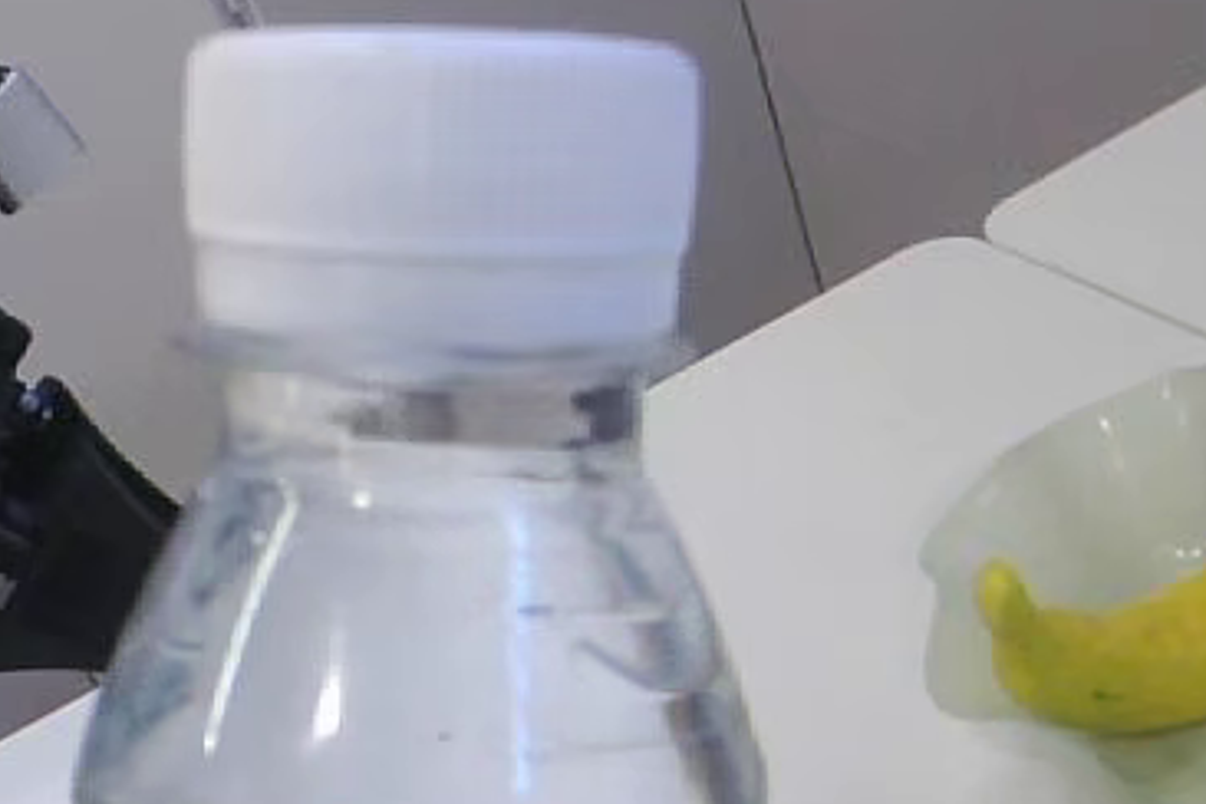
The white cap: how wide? about 17 millimetres
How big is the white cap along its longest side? about 30 millimetres
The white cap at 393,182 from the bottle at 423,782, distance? about 35 millimetres
